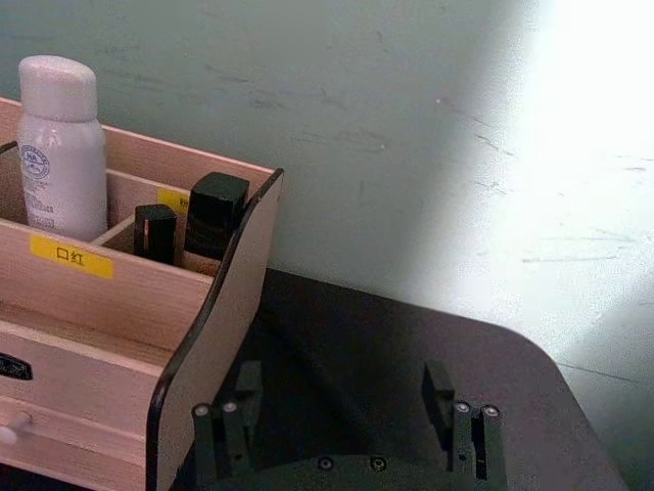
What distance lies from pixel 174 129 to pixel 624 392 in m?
0.605

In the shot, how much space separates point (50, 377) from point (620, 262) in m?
0.496

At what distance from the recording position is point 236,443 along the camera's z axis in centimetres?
12.3

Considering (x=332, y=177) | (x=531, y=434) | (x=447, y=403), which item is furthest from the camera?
(x=332, y=177)

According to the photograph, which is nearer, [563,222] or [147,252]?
[147,252]

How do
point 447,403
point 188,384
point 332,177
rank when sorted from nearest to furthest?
point 447,403, point 188,384, point 332,177

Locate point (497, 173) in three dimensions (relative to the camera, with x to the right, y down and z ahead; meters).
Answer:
(0.165, -0.069, 0.384)

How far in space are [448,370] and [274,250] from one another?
216 millimetres

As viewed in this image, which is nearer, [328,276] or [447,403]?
[447,403]

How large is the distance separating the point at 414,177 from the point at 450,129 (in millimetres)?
55

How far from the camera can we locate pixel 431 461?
279 millimetres

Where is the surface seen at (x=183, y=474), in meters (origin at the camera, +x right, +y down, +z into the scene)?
(-0.083, 0.134, 0.233)

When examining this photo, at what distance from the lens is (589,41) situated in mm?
328

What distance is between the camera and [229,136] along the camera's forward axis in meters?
0.391

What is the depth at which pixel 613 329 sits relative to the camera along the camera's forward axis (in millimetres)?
453

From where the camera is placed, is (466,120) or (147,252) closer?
(147,252)

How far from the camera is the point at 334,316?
1.276 ft

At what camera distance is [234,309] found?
0.263m

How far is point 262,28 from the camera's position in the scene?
0.345 m

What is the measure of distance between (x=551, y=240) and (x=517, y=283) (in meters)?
0.058

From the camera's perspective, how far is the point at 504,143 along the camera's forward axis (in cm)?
37.1

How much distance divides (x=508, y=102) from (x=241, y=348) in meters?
0.313

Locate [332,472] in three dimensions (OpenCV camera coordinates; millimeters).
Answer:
(2, 57, 100)
